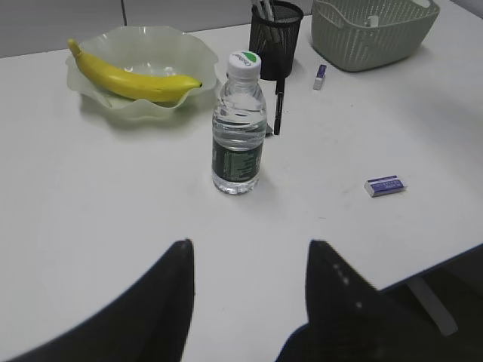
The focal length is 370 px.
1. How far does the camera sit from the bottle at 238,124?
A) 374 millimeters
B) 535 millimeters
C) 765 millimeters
A)
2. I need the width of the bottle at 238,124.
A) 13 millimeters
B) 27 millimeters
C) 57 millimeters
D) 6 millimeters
C)
